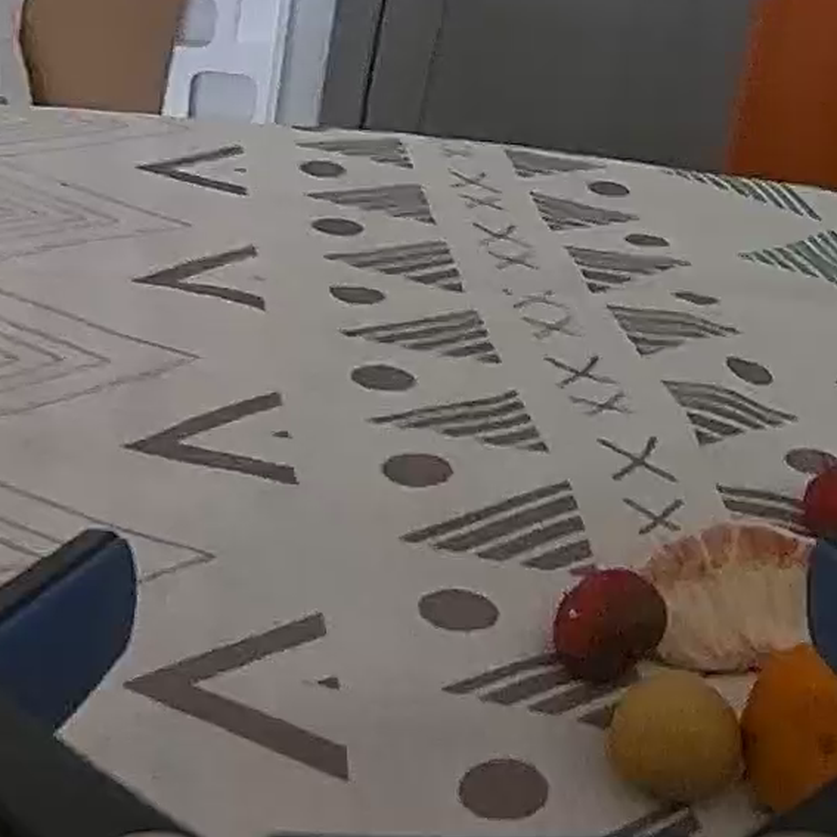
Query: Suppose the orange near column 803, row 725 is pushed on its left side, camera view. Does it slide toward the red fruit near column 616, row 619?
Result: No.
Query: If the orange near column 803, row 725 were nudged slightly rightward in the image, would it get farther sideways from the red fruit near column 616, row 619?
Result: Yes.
